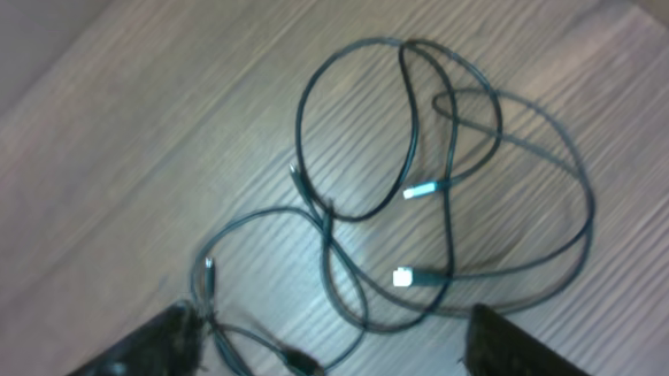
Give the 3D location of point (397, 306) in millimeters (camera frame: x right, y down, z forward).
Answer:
(57, 108, 340)

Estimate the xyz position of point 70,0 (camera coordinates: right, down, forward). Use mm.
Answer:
(-267, -190, 375)

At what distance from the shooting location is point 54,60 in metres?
0.405

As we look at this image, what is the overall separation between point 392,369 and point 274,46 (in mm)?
331

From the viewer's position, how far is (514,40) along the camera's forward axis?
0.353 meters

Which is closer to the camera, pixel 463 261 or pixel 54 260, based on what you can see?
pixel 463 261

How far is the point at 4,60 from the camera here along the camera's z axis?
1.213 ft

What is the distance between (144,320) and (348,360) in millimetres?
202

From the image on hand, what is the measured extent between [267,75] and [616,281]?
0.375 m

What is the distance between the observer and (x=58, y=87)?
40.2cm

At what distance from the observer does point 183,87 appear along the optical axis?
385 mm

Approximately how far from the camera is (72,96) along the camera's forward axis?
0.398 m

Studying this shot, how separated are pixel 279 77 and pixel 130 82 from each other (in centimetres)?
16.1

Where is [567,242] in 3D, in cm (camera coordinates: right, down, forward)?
(20.8, 4.8, 32.9)

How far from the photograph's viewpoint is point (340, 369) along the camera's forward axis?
0.340 m

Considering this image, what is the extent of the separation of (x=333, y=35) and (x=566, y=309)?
1.100ft

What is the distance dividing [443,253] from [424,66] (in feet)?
0.590

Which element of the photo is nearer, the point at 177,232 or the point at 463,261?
the point at 463,261

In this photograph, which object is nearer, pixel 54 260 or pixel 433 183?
pixel 433 183

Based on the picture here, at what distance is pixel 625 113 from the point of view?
0.335 m

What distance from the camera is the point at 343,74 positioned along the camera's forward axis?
1.207ft
